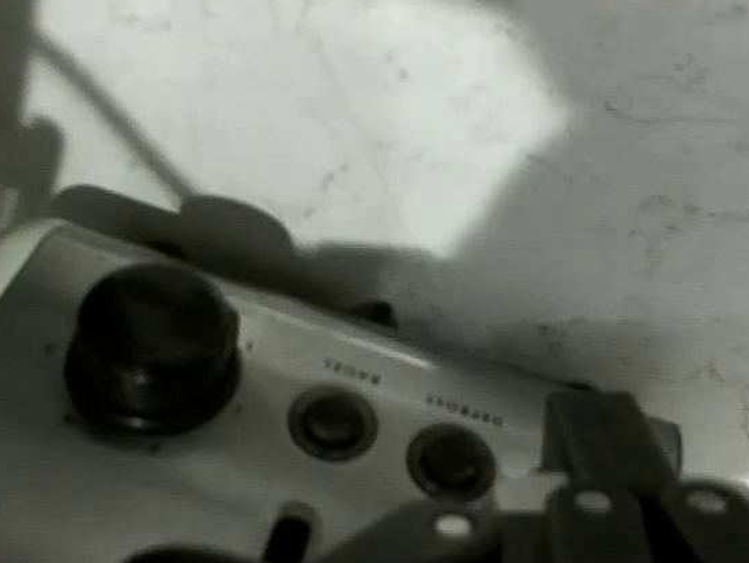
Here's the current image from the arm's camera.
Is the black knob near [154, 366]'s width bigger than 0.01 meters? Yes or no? Yes
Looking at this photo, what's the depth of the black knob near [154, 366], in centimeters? 16.3
